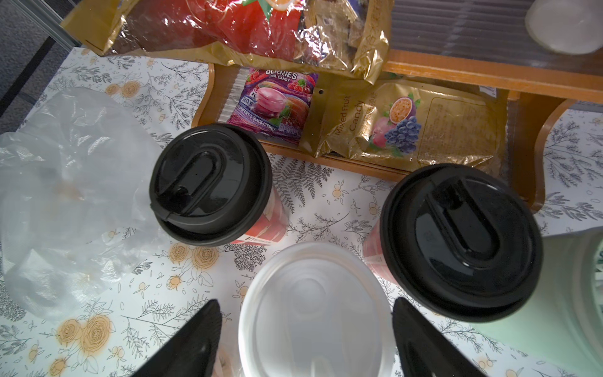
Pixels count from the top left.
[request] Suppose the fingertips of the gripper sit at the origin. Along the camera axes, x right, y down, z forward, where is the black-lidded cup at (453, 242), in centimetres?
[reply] 8.1, -2.4, 2.1
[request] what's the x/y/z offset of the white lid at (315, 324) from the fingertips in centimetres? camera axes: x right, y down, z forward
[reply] 0.5, 1.5, 1.5
